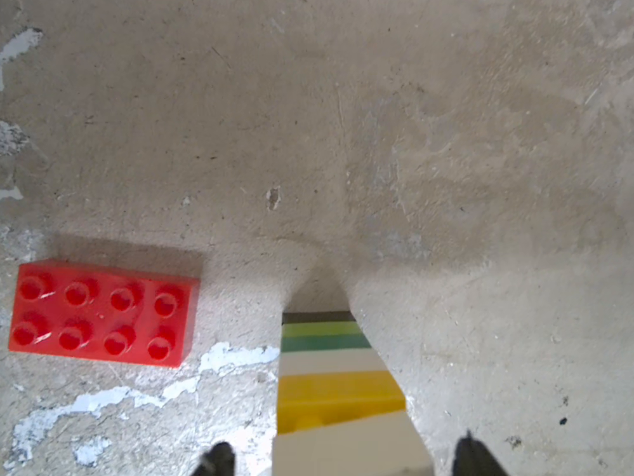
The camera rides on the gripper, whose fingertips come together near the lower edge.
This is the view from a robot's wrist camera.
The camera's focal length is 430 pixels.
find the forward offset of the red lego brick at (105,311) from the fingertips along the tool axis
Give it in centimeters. 7.3 centimeters
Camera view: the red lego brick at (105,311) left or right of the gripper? left
